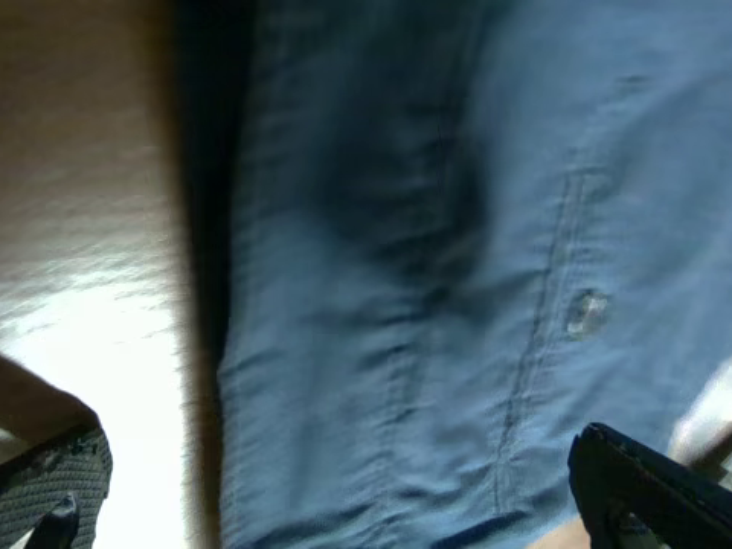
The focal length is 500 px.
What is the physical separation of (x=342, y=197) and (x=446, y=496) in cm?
13.1

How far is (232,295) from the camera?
10.0 centimetres

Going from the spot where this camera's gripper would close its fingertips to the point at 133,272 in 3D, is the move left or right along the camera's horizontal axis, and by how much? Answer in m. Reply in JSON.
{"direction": "left", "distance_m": 0.036}

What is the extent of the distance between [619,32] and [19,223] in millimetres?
162

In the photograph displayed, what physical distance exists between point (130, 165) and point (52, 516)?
2.29 inches

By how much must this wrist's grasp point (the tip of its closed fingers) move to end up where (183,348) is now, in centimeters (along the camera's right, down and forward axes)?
(-3.1, -1.9, 0.4)

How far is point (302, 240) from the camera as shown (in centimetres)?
10.4

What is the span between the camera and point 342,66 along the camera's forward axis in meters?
0.10

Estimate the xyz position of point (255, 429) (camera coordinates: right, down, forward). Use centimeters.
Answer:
(-2.6, 3.7, 11.6)

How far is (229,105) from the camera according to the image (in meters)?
0.09

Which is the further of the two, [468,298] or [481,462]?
[481,462]

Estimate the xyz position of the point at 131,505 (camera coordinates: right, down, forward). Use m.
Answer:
(-0.051, 0.050, 0.105)

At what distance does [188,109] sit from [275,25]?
0.069ft

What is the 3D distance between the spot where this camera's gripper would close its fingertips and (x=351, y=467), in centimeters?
5.3

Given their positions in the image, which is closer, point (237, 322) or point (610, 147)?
point (237, 322)

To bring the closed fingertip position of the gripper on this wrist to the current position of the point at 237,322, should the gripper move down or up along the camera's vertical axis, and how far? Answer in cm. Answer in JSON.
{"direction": "up", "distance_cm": 2.4}

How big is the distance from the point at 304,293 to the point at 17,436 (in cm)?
6.0

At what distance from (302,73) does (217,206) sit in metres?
0.03

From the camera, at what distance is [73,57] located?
6.9 cm

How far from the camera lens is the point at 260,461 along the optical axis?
0.394ft

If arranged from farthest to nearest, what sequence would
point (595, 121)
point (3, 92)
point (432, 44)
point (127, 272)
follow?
point (595, 121), point (432, 44), point (127, 272), point (3, 92)

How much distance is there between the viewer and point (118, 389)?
0.09 metres

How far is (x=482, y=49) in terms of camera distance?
0.12m

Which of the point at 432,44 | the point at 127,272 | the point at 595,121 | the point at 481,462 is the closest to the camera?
the point at 127,272

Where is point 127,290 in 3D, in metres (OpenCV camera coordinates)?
(-0.043, 0.003, 0.087)

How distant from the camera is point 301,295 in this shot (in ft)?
0.36

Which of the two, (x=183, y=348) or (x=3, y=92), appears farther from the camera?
(x=183, y=348)
